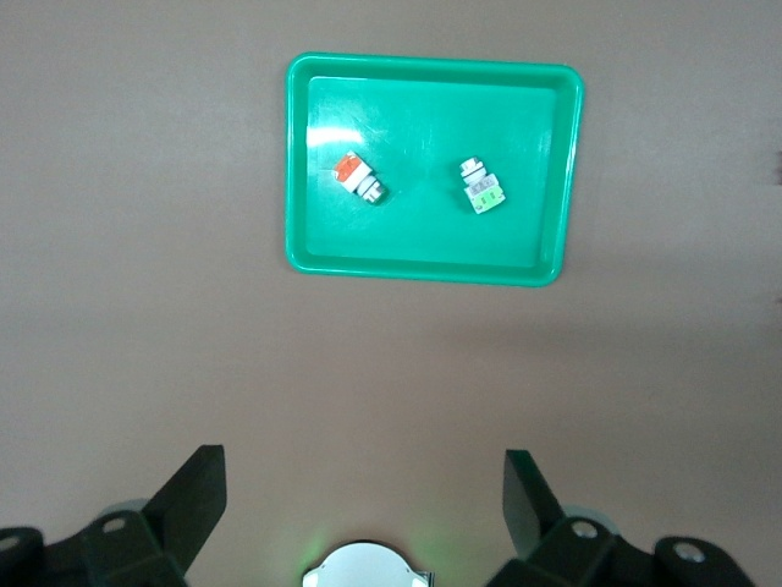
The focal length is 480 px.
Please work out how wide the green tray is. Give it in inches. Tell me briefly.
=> The green tray has a width of 13.2in.
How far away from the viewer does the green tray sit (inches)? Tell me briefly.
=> Looking through the camera, the green tray is about 23.5in away.
